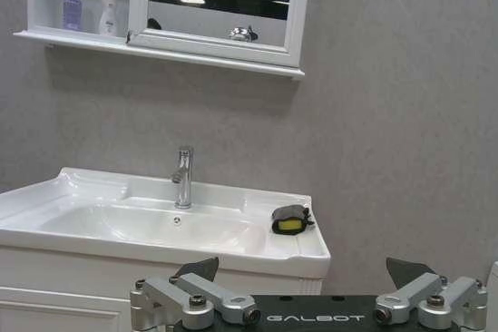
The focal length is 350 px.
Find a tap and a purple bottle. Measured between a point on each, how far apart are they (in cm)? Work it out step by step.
Tap: pixel (182, 175), depth ≈ 90.6 cm
Purple bottle: pixel (71, 4), depth ≈ 86.7 cm
Difference across the image ≈ 50.2 cm
Depth difference = 90.6 − 86.7 = 3.9 cm
Total distance = √(difference across the image² + depth difference²) = √(50.2² + 3.9²) = 50.4 cm
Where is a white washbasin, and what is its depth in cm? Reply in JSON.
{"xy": [83, 211], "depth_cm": 88.3}
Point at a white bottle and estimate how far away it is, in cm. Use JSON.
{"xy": [107, 24], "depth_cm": 75.7}
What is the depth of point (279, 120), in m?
0.941
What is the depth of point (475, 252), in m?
1.050
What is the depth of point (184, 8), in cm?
81.1
